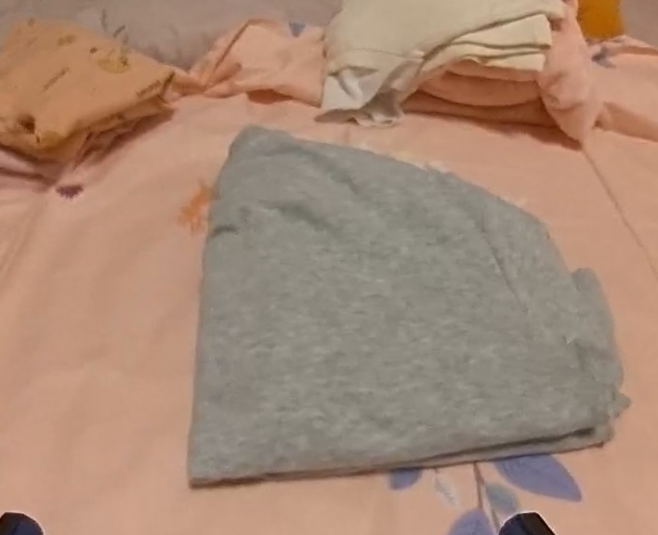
Operator: Depth reading at the pink bedspread at (0, 316) (centimeters)?
Robot: Roughly 32.7 centimetres.
Operator: How much distance separates the camera from pixel (44, 71) (centimeters)?
Robot: Roughly 46.2 centimetres.
Operator: Report the depth value at the folded grey garment at (390, 316). Measure in centimeters.
Robot: Roughly 30.1 centimetres.
Operator: Camera-to-pixel (397, 131) range (centimeters)?
Robot: Roughly 54.5 centimetres.
Operator: Which one is deeper in the image, pixel (500, 158) or pixel (490, 202)?
Robot: Pixel (500, 158).
Operator: Compute the depth difference, pixel (235, 164) minus pixel (459, 359). Measure in centimeters.
Robot: Roughly 9.7 centimetres.
Operator: What's the distance from my viewpoint to pixel (480, 529) (centimeters)?
Robot: Roughly 24.4 centimetres.
Operator: Not the pixel distance, the real one: how far is the folded grey garment at (390, 316) from the pink bedspread at (0, 316) (centimeters)?
Robot: Roughly 24.5 centimetres.
